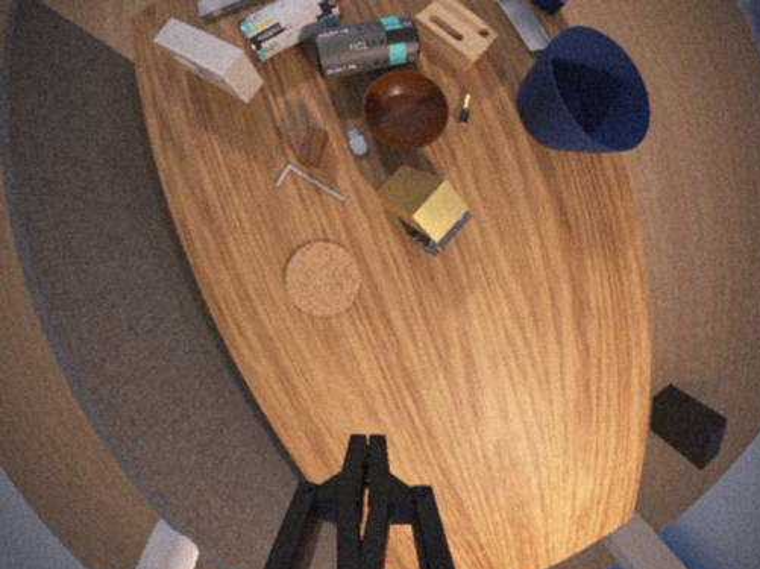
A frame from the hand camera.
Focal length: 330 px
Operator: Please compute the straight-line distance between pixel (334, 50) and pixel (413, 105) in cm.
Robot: about 12.4 cm
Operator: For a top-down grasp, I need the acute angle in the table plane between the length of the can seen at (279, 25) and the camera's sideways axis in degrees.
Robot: about 30 deg
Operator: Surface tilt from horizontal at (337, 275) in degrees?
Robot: about 0 deg
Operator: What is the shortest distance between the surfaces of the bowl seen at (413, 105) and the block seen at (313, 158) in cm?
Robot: about 4.4 cm
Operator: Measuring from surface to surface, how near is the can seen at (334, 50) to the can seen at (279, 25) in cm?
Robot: about 0.7 cm
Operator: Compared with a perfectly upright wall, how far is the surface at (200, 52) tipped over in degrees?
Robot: about 89 deg
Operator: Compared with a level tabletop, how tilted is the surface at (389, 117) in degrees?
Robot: about 0 deg
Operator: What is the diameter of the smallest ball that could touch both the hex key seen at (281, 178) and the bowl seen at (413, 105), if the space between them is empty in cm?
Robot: about 8.2 cm
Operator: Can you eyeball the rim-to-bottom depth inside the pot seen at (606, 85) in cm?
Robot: about 12.2 cm
